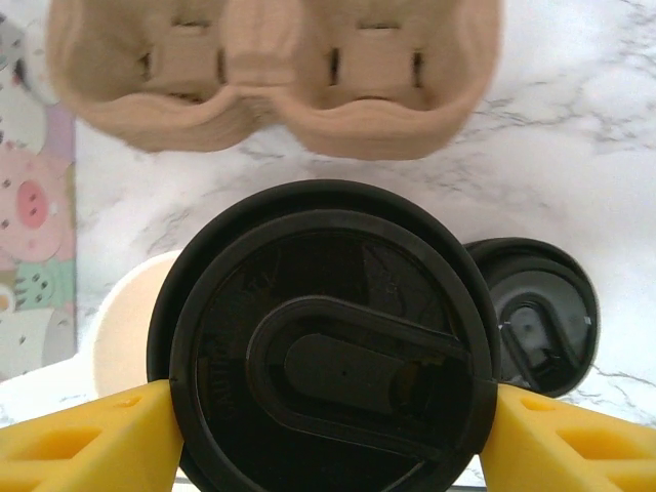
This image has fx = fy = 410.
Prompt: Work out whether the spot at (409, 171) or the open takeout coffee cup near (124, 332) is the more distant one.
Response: The spot at (409, 171)

